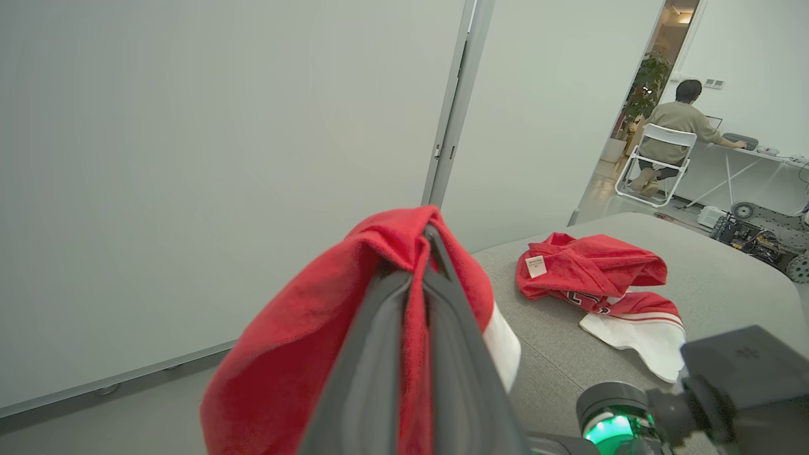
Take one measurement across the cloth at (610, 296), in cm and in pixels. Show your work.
Real size ≈ 13.7 cm
Edge pixels: (589, 332), (640, 248)
Size in pixels = √((640 - 589)² + (332 - 248)²) = 98 px
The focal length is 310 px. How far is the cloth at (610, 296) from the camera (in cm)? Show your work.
Distance from the camera = focal length · real size / size in pixels = 310 · 13.7 / 98 = 43.3 cm
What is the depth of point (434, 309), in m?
0.078
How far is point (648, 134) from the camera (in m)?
2.816
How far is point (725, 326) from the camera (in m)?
0.489
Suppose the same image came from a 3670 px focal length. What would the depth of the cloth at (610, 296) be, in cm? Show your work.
Distance from the camera = focal length · real size / size in pixels = 3670 · 13.7 / 98 = 513.1 cm
